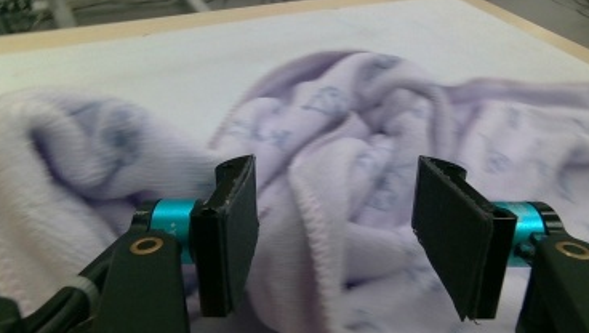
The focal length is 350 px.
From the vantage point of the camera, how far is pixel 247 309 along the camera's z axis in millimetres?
134

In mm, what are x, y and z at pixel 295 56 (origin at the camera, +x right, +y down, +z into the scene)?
(1, -94, 296)

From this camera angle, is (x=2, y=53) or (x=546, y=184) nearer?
(x=546, y=184)

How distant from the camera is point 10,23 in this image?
129.4cm

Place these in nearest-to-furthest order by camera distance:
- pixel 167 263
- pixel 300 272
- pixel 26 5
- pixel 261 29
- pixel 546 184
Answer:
pixel 167 263, pixel 300 272, pixel 546 184, pixel 261 29, pixel 26 5

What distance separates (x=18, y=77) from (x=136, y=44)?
0.085 metres

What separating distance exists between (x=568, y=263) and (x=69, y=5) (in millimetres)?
2099

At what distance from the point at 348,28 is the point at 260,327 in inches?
12.06

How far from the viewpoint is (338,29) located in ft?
1.126

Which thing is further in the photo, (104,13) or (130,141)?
(104,13)

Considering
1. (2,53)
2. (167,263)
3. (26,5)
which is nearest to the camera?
(167,263)

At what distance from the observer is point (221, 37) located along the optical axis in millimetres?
306

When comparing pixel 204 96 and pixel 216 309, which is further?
pixel 204 96

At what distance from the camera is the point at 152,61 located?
10.52 inches

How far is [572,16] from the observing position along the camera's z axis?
2.321 metres

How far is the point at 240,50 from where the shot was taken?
0.293 metres

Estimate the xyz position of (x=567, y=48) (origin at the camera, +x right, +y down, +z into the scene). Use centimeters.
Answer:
(33.3, -14.3, 41.1)

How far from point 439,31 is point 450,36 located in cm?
1.3

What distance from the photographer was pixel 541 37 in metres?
0.430

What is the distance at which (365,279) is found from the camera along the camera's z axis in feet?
0.432

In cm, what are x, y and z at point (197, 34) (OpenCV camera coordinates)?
(-8.5, -11.6, 30.6)

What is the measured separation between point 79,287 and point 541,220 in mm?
92

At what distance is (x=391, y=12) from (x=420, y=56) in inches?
4.08
